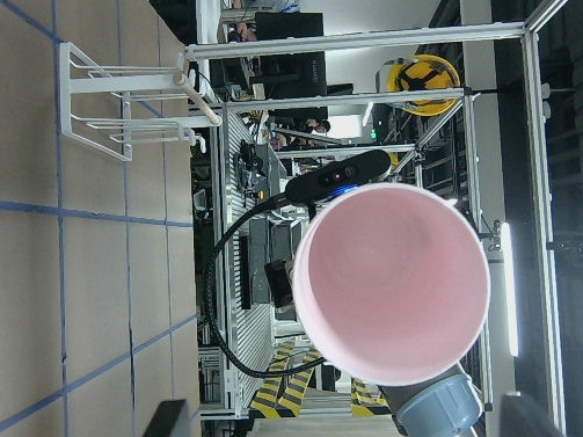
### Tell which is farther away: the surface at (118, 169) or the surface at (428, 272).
The surface at (118, 169) is the more distant one.

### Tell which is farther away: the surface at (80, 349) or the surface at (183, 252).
The surface at (183, 252) is the more distant one.

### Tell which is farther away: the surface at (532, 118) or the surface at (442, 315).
The surface at (532, 118) is the more distant one.

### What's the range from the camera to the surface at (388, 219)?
Around 0.329 m.

